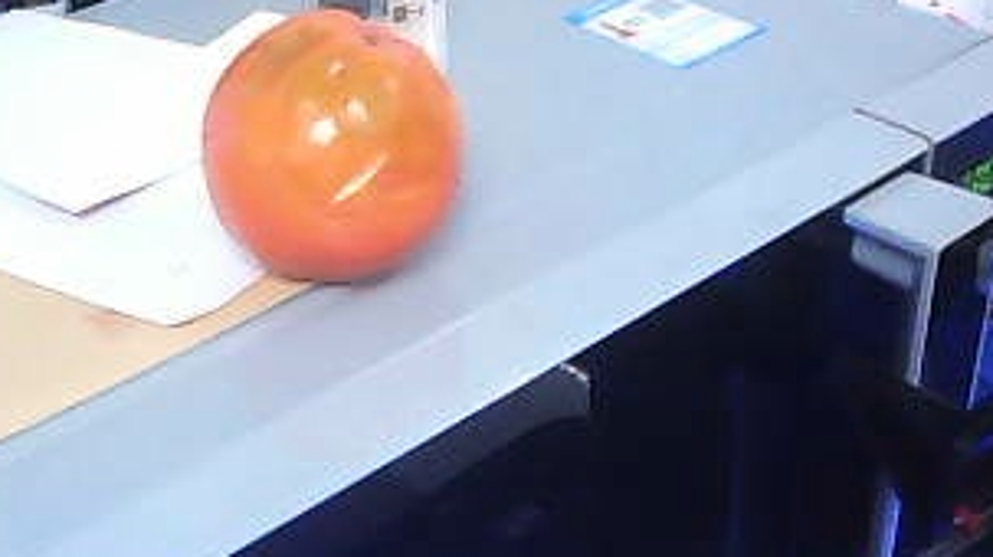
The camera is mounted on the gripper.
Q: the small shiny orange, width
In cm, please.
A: Something like 7.5 centimeters.
